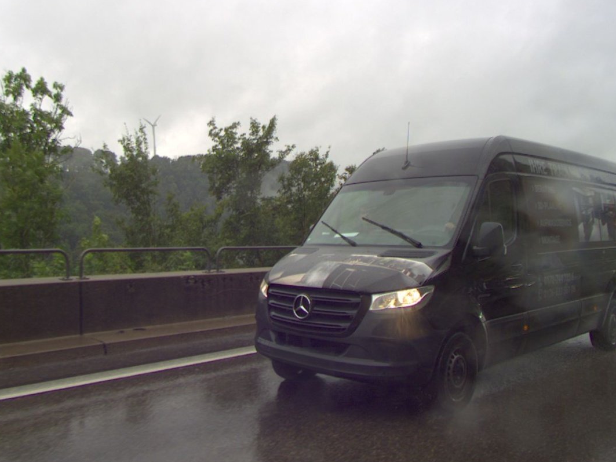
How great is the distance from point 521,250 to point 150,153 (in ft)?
41.9

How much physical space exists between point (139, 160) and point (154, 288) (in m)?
9.28

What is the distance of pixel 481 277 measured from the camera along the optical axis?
548 centimetres

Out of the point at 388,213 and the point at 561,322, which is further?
the point at 388,213

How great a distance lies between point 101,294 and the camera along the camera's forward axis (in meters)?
7.51

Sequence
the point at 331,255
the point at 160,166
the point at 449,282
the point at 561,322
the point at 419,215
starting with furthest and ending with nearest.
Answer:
the point at 160,166 → the point at 419,215 → the point at 561,322 → the point at 331,255 → the point at 449,282

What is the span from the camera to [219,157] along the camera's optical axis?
60.1ft

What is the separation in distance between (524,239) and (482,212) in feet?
1.57

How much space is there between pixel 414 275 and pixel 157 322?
449 centimetres

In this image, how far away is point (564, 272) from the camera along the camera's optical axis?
6983mm

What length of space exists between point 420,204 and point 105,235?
11.0 meters

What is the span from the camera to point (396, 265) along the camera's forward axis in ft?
16.9

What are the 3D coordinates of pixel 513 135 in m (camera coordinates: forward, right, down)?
(6.37, 2.08, -0.95)

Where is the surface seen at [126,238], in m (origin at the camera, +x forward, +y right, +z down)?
(17.22, -5.60, 0.22)

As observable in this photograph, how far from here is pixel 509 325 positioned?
585 centimetres

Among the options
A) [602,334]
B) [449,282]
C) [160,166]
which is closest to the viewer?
[449,282]

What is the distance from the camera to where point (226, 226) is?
789 inches

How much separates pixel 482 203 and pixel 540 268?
1.24 meters

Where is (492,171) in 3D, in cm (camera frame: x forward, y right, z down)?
(606, 179, -56)

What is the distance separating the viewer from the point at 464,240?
18.0ft

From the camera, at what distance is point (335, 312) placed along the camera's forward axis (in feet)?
17.6

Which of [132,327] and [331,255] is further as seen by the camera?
[132,327]

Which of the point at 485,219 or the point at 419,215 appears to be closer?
the point at 485,219
